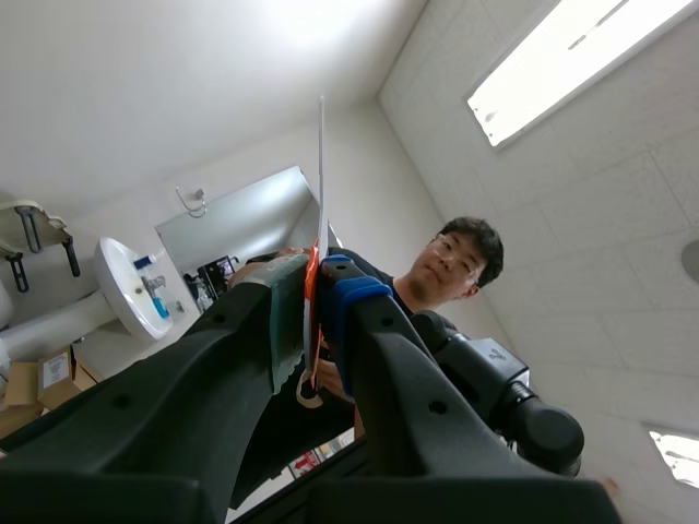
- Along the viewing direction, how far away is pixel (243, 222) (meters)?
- 2.72 m
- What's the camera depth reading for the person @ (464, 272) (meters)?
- 0.91 m
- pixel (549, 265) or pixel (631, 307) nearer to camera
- Pixel (631, 307)
